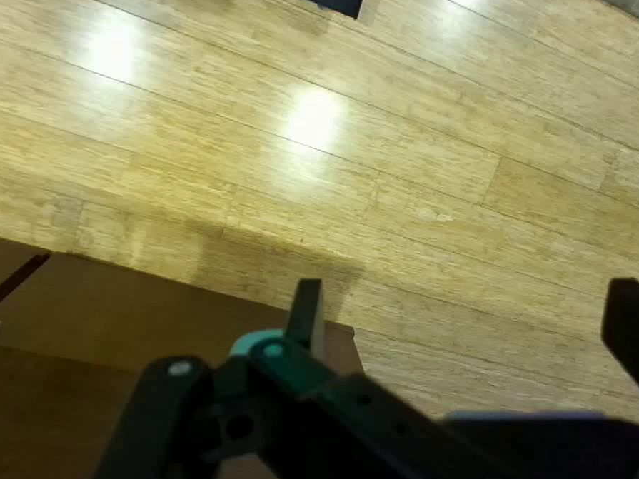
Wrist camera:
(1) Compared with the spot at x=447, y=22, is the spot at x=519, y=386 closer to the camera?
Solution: No
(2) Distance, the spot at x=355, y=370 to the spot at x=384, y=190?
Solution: 17.2 in
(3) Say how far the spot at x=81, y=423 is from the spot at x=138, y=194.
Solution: 33.1 in
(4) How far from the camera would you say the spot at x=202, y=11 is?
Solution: 44.0 in
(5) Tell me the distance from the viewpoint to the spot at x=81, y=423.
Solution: 17.7 in
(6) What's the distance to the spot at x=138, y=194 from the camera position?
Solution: 48.2 in
